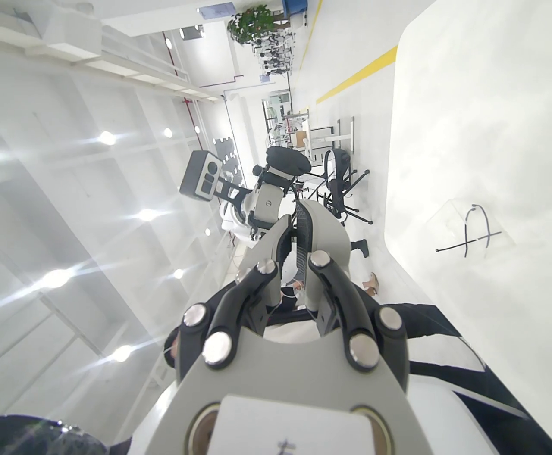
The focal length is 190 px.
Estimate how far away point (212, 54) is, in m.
5.81
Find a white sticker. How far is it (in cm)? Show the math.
Position in the image: (250, 425)
Edge pixels: (215, 425), (370, 425)
Size in pixels = 370 - 215 = 155 px
Physical size ≈ 3.7 cm
Distance = focal length · physical size / size in pixels = 190 · 3.7 / 155 = 4.5 cm
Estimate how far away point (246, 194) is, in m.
0.33
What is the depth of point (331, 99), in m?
3.47
